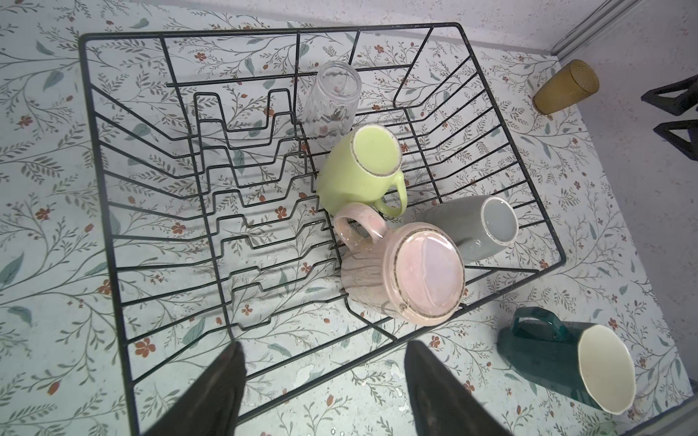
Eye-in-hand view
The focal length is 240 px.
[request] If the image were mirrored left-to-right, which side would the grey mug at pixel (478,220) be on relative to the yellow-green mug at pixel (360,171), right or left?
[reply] left
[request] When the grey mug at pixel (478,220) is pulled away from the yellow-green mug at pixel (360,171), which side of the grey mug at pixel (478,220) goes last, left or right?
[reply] left
